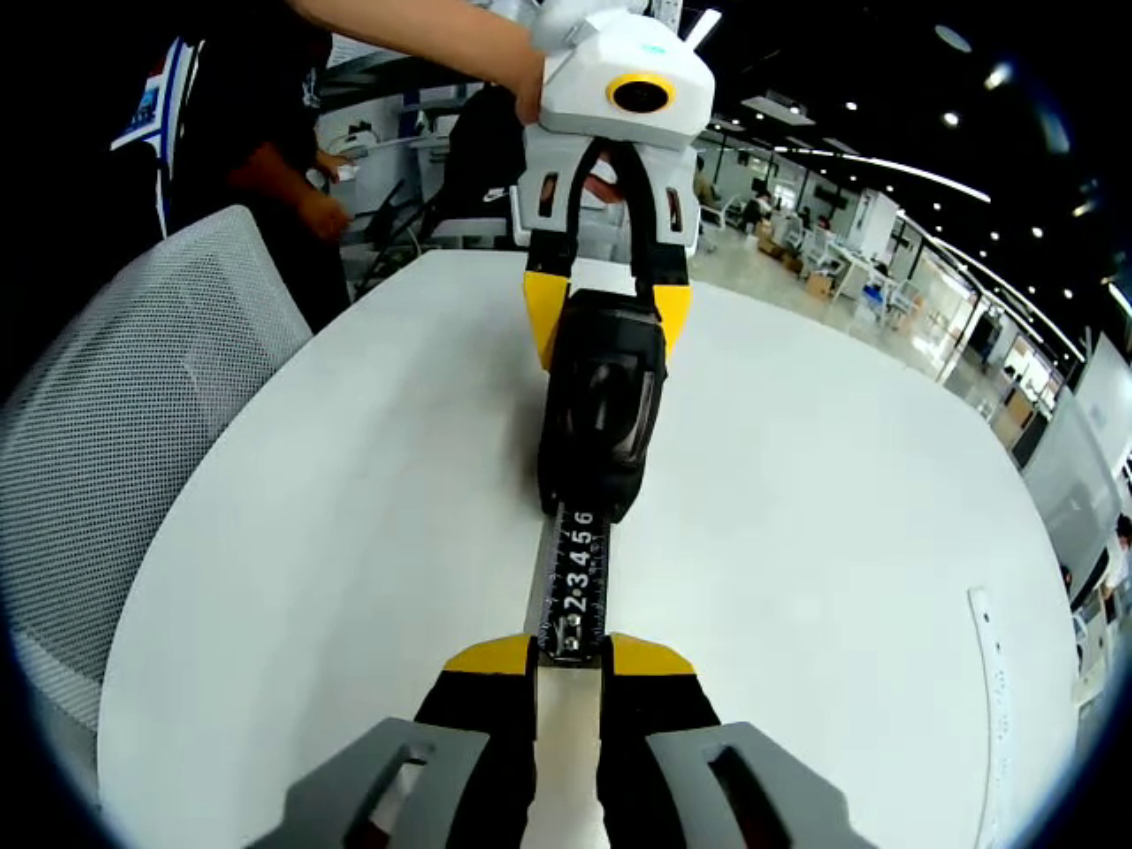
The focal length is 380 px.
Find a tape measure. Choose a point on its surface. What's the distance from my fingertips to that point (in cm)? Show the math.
Where the fingertips would meet: pixel (580, 623), depth ≈ 12.5 cm
Tape measure: pixel (572, 628), depth ≈ 12.2 cm
Ahead = object depth − fingertip depth = 12.2 − 12.5 = -0.3 cm
Right of the fingertips ≈ -0.3 cm
Down from the fingertips ≈ 0.0 cm
Distance = √(ahead² + right² + down²) = √((-0.3)² + (-0.3)² + 0.0²) = 0.4 cm
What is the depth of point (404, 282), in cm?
35.6
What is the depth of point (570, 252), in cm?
15.7
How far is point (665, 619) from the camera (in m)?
0.141
